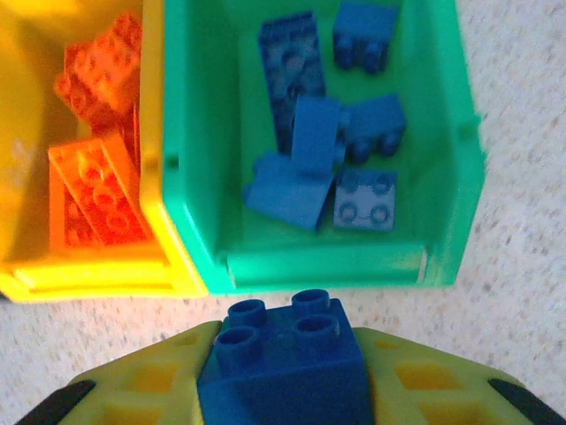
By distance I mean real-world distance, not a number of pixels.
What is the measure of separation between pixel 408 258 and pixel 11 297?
0.215 m

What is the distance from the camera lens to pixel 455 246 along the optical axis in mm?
141

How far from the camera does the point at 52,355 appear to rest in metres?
0.226

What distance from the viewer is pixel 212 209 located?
0.164 m

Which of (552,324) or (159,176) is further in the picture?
(552,324)

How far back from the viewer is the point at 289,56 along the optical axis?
0.593 feet

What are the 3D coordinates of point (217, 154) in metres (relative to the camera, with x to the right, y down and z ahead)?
(-0.034, -0.031, 0.174)

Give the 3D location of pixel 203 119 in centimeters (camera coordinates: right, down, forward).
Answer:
(-3.7, -4.5, 16.1)

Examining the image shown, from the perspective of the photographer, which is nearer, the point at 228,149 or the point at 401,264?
the point at 401,264

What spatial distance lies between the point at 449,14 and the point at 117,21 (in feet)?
0.576

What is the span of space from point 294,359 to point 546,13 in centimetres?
24.5

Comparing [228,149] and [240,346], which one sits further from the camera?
[228,149]

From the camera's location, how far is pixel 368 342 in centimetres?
7.8

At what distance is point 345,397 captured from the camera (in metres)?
0.065

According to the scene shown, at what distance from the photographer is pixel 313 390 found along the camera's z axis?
0.064m

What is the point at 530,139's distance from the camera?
0.190m

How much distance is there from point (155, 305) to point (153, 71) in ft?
0.458

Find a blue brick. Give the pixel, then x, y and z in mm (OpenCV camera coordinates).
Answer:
(283,363), at (0, 28, 65)
